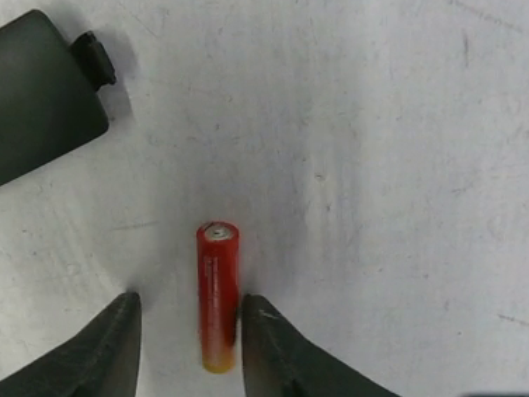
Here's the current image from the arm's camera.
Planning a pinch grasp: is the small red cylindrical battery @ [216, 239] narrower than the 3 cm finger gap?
yes
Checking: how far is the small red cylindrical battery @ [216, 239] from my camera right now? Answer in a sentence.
From the viewpoint of this photo, the small red cylindrical battery @ [216, 239] is 13.2 cm away.
